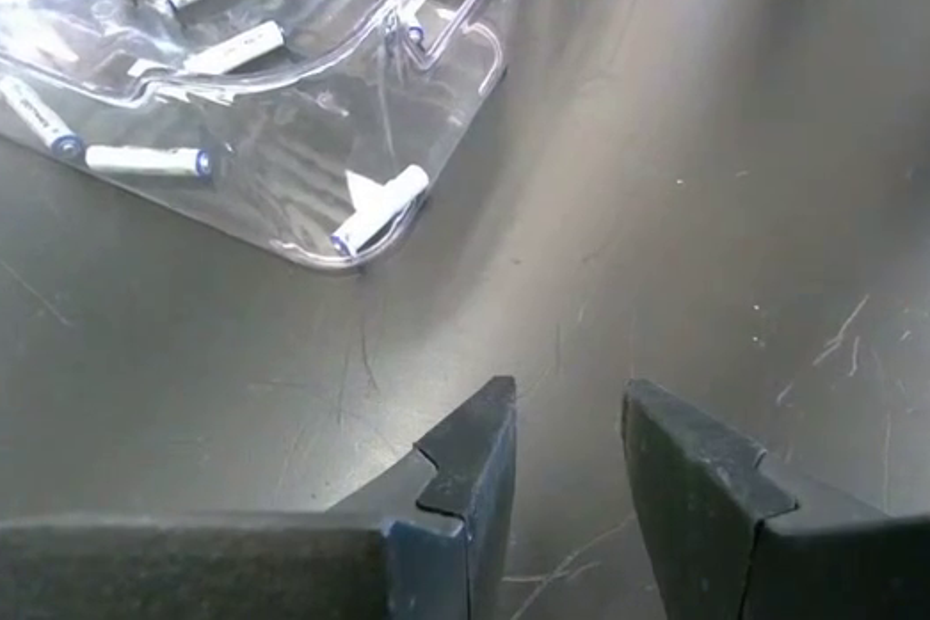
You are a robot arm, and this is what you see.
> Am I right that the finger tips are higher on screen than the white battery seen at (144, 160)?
No
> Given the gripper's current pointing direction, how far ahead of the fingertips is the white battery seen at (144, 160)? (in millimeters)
Approximately 132 millimeters
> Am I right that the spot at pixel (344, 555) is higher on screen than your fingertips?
No
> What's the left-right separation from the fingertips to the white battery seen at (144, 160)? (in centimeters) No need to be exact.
Left 16 centimeters
